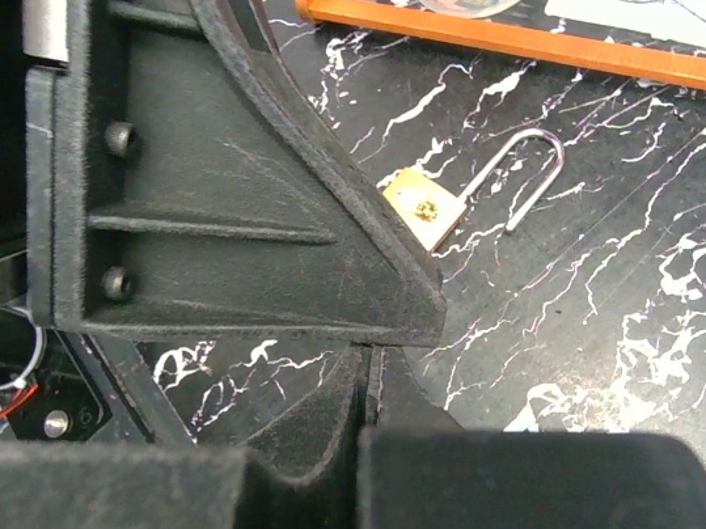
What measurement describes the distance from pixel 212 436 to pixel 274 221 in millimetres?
321

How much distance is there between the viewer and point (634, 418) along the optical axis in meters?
0.328

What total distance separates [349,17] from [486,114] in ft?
0.449

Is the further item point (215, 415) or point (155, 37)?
point (215, 415)

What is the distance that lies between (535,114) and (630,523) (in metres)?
0.418

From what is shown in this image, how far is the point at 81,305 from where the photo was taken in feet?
0.381

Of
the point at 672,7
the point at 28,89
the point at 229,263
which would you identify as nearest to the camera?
the point at 28,89

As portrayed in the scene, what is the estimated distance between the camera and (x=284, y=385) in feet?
1.327

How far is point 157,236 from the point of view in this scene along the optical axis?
0.126 meters

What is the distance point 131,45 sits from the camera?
11.4cm

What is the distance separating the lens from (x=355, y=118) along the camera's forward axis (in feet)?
1.494

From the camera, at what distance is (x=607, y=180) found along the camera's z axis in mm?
379

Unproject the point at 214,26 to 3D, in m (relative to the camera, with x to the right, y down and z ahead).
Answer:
(-0.025, -0.044, 0.108)

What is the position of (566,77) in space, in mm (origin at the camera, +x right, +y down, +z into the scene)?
(158, -138, 411)

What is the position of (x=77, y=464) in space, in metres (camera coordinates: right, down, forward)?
(-0.016, 0.012, 0.034)

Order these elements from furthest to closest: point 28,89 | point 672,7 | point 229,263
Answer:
1. point 672,7
2. point 229,263
3. point 28,89

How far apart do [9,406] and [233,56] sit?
1.488 feet

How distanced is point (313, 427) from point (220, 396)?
35.1 centimetres

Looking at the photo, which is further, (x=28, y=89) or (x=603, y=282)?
(x=603, y=282)

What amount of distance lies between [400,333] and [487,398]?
246 mm

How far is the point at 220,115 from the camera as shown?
4.71 inches

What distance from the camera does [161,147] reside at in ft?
0.397

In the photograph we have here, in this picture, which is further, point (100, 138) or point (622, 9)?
point (622, 9)
